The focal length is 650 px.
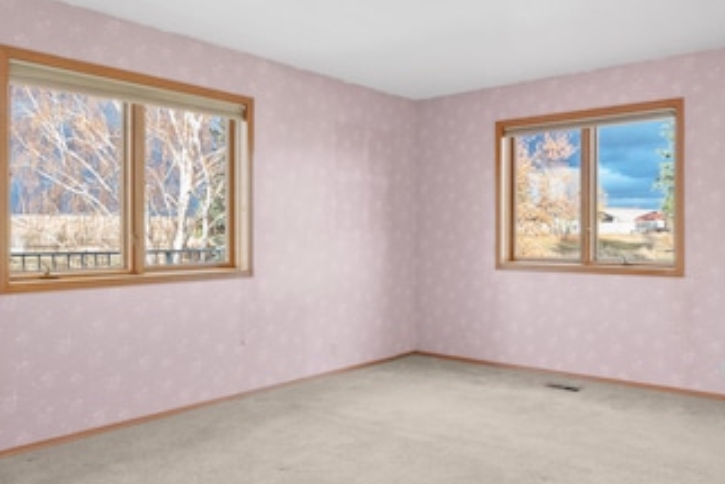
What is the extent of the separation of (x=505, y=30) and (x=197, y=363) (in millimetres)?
3044

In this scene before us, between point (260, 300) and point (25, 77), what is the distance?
2089 mm

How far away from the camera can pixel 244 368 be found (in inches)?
194

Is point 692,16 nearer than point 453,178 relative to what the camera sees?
Yes

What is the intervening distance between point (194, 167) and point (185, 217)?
371 mm

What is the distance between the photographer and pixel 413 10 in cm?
386

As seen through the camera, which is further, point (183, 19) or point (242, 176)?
point (242, 176)

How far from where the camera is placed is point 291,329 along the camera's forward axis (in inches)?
207

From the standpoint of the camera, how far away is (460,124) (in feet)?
19.7

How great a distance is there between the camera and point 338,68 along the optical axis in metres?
5.26

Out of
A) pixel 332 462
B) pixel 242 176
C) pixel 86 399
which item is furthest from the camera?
pixel 242 176

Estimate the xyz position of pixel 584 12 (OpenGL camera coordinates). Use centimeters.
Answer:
(135, 139, -376)

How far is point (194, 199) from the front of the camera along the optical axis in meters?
4.96

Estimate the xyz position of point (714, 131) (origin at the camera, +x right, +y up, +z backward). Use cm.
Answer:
(256, 80, -443)

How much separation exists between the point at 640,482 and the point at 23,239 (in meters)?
3.65

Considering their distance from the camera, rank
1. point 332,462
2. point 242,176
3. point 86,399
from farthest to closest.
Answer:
1. point 242,176
2. point 86,399
3. point 332,462

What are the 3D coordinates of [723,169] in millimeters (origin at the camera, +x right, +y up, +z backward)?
(2613, 521, -4396)

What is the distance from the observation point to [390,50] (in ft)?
15.5

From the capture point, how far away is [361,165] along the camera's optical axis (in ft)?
19.0

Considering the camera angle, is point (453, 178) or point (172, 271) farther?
point (453, 178)

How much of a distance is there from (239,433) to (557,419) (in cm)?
196

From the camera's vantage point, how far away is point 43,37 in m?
3.89

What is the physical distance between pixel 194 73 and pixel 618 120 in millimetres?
3204
